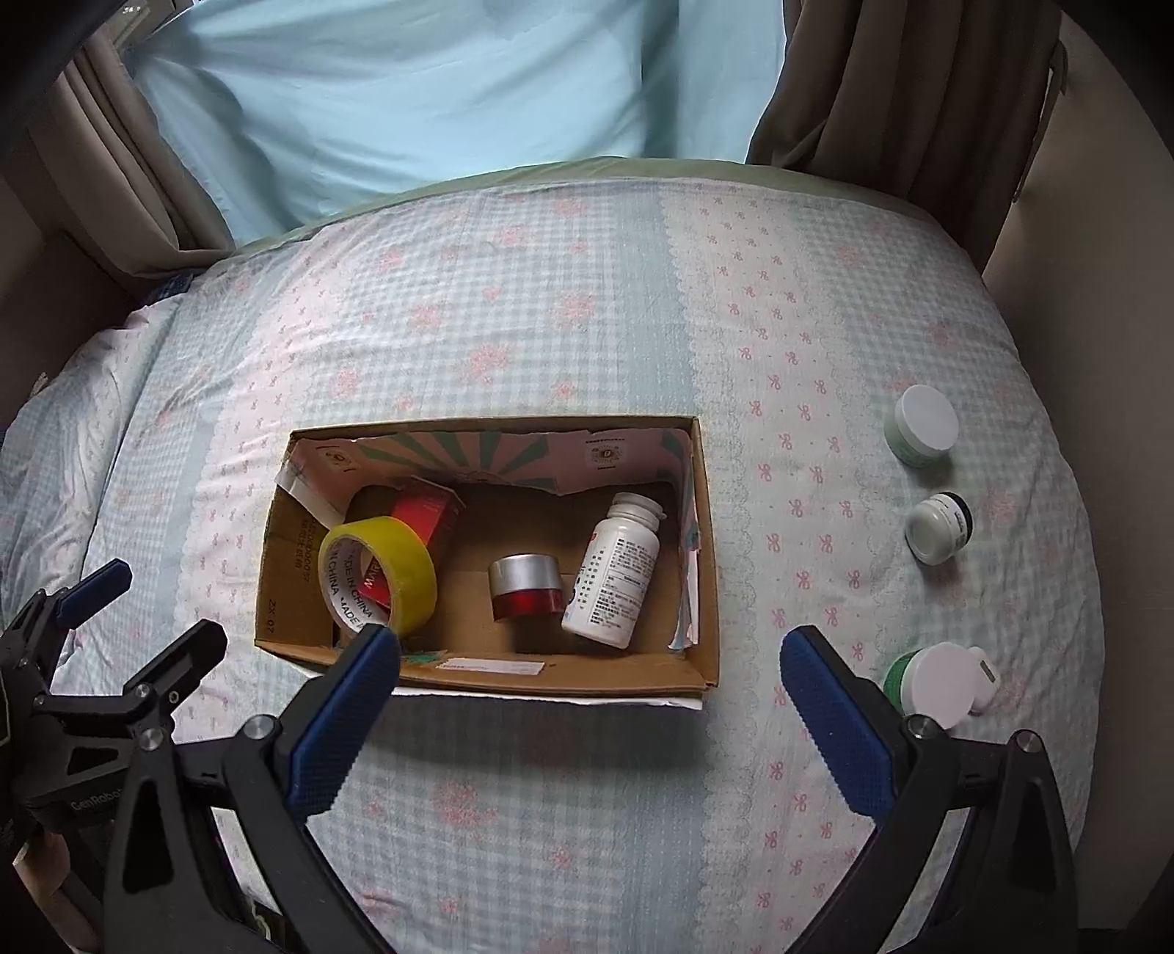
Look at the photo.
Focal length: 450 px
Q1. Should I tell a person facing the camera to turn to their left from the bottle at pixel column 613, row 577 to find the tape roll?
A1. No.

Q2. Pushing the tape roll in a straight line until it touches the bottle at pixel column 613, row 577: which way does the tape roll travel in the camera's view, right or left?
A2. Right.

